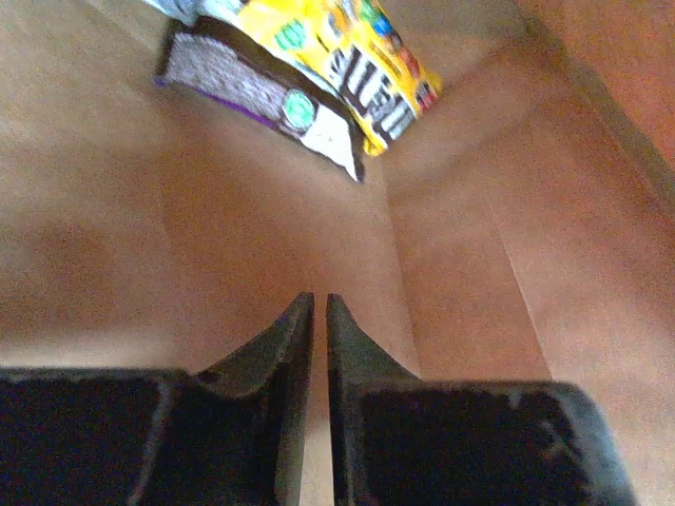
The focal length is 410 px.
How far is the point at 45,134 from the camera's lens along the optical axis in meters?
0.128

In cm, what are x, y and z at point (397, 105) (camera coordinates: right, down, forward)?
(3.5, -8.7, 23.9)

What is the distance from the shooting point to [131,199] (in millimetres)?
134

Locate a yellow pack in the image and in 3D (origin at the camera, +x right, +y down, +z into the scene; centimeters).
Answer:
(353,58), at (0.9, -10.4, 21.6)

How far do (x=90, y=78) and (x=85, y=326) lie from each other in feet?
0.301

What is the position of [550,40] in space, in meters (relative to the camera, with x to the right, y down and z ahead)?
(0.117, -0.118, 0.224)

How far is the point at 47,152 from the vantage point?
12.5 centimetres

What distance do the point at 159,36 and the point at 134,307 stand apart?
120mm

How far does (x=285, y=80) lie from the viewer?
20.3 centimetres

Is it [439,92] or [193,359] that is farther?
[439,92]

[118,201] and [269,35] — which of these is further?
[269,35]

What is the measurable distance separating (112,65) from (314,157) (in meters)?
0.102

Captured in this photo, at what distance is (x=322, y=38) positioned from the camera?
8.07 inches

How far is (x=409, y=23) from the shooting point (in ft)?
0.811

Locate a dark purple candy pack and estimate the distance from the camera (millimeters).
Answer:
(264, 90), 195 millimeters

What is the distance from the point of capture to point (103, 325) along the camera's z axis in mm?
114

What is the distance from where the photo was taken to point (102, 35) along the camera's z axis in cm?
15.4

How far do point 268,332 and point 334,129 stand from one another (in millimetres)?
151

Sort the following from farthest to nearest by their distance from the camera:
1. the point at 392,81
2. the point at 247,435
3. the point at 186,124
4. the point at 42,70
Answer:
the point at 392,81 → the point at 186,124 → the point at 42,70 → the point at 247,435
